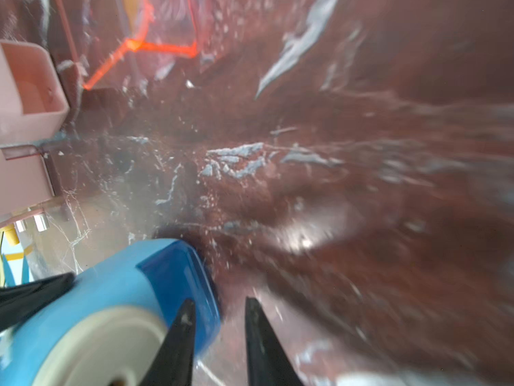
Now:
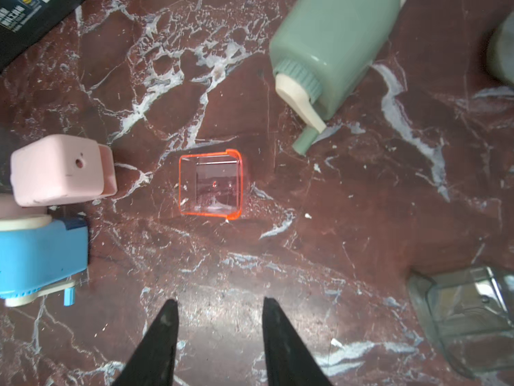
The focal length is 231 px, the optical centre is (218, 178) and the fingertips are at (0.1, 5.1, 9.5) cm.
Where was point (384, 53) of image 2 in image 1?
out of view
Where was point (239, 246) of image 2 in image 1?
[222, 131]
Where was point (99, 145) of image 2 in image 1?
[10, 42]
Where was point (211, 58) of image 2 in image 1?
out of view
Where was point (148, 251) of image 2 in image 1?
[117, 181]
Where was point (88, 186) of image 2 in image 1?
out of view
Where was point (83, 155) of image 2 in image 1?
out of view
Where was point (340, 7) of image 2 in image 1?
out of view
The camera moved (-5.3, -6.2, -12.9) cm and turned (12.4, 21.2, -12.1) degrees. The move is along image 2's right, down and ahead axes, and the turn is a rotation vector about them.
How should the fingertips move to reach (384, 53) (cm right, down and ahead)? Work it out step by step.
Match in image 1: out of view, so can't triangulate
Depth by eye: about 18.9 cm
Right of the camera: about 13.7 cm
Down from the camera: about -9.5 cm
From the fingertips = (right, down, depth) - fingertips = (13.7, -9.5, 18.9) - (0.1, 5.1, 9.5) = (13.6, -14.6, 9.4) cm
Would the fingertips close on that exact spot? no
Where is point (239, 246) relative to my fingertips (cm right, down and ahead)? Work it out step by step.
Match in image 1: (222, 131)
Lens distortion: small
Without the rotation = (222, 131) rotated by (-12.4, -21.2, 12.1) degrees = (139, 173)
Disparity in x = 139 - 239 = -100 px
Pixels from centre = 139 - 218 = -79 px
Depth = (focal length * move right - pixels from centre * move ahead) / disparity = (231 * (-5.3) - (-79) * (-12.9)) / (-100) = (-1224.3 - 1019.1) / (-100) = -2243.4 / (-100) = 22.4 cm
Right of the camera: about 2.1 cm
Down from the camera: about 6.1 cm
From the fingertips = (right, down, depth) - fingertips = (2.1, 6.1, 22.4) - (0.1, 5.1, 9.5) = (2.0, 1.0, 12.9) cm
Would the fingertips close on that exact spot? no
